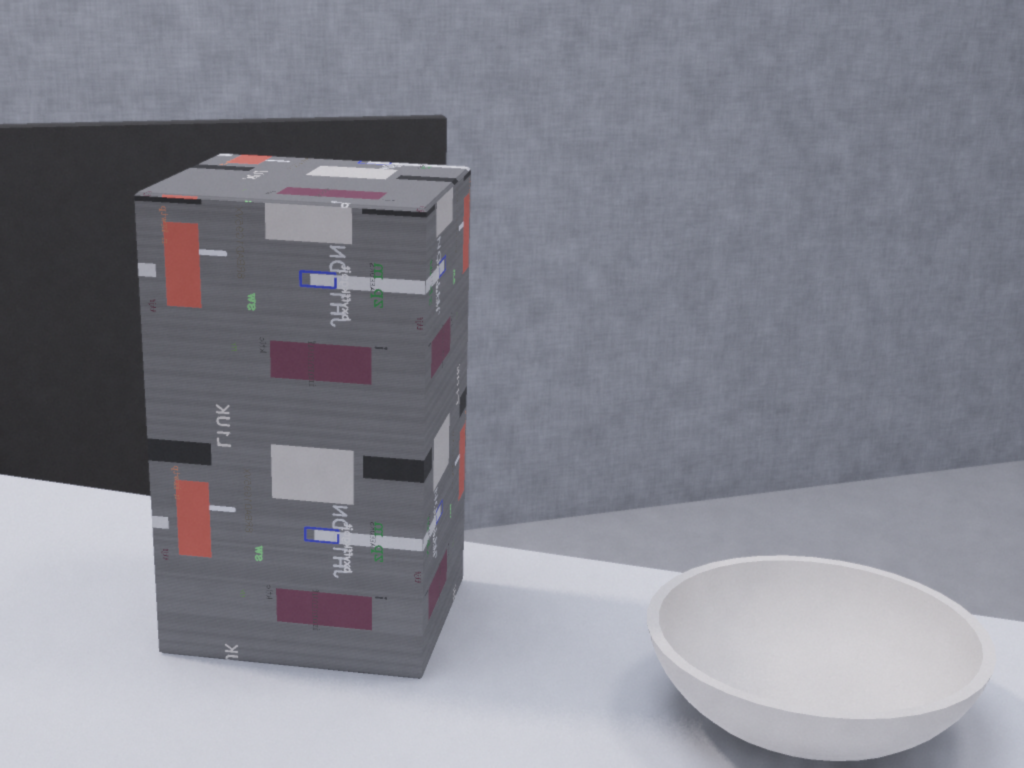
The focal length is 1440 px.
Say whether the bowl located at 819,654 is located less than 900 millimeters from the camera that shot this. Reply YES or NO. YES
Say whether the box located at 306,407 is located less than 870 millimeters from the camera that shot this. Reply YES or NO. YES
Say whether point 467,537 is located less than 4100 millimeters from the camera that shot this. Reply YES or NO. YES
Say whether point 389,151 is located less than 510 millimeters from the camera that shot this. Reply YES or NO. NO
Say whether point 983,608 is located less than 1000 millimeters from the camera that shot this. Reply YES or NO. NO
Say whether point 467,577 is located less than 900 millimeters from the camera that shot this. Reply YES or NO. YES
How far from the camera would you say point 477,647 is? 393 millimeters
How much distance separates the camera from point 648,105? 3014 millimeters
